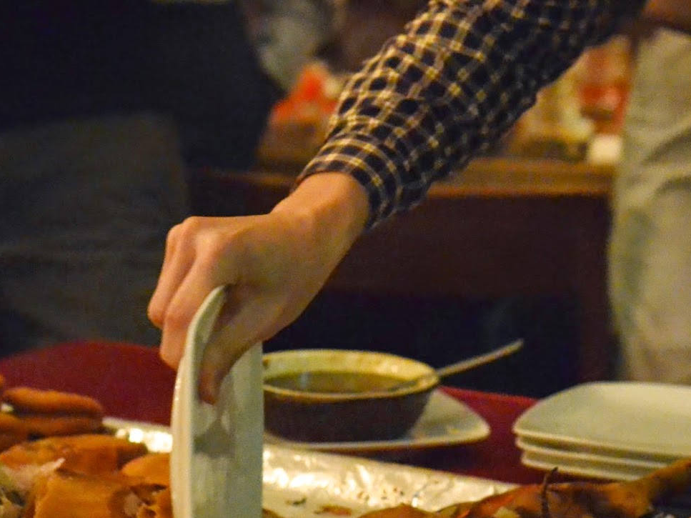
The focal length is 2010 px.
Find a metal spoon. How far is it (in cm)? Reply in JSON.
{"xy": [467, 364], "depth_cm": 167.2}
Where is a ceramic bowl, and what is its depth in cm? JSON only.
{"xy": [344, 394], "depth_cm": 157.7}
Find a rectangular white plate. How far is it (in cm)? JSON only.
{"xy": [669, 422], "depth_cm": 162.8}
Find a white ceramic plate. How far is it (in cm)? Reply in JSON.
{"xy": [216, 466], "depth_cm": 126.1}
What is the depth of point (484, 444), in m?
1.653
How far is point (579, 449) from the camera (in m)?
1.537
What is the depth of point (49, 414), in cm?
151.2
